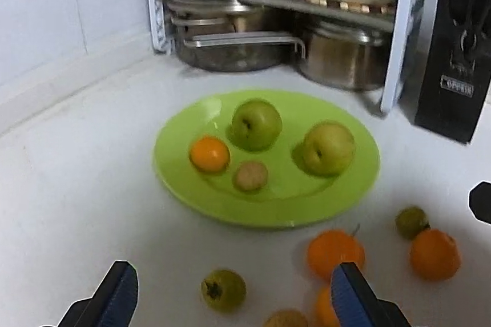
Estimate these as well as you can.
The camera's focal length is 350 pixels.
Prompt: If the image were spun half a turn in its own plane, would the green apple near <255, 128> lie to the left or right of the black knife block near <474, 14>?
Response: Right.

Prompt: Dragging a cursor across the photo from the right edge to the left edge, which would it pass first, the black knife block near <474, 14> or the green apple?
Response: The black knife block.

